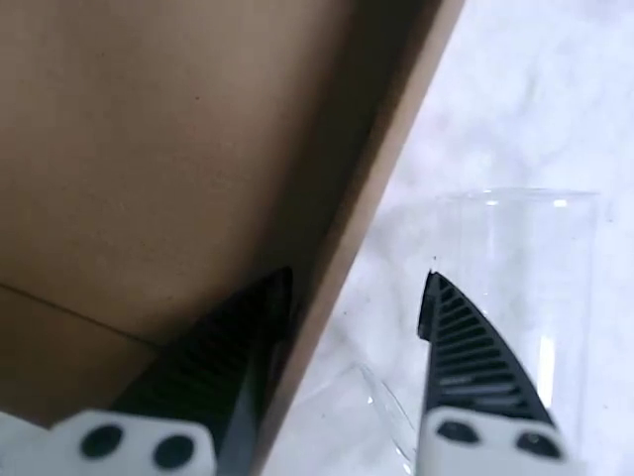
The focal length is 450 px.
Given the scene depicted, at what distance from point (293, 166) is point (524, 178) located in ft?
0.255

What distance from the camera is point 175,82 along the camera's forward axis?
0.144 metres

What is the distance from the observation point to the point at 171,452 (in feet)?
0.232

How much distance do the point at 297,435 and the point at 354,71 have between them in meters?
0.125

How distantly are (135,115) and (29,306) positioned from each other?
6.9 centimetres

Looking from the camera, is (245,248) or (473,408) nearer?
(473,408)

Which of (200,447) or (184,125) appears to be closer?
(200,447)

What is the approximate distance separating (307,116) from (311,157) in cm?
1.3

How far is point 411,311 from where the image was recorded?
15.5 centimetres

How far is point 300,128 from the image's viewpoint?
0.145m

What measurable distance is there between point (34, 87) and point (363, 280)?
12.4cm

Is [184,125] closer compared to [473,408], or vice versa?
[473,408]

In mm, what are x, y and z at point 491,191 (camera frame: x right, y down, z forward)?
(56, -16, 152)

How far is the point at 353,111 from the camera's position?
0.472ft

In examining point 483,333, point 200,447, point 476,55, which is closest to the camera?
point 200,447

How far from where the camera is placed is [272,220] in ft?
0.486

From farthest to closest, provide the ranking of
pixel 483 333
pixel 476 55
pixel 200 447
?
pixel 476 55, pixel 483 333, pixel 200 447

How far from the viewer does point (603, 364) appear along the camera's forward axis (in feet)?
0.516

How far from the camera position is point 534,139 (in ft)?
0.493

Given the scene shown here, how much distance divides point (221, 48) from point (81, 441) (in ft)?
0.386

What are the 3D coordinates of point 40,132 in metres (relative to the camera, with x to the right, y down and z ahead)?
(-0.093, -0.034, 0.144)

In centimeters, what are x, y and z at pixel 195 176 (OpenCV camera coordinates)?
(-4.3, -2.0, 14.7)

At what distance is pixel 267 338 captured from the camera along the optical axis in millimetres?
108
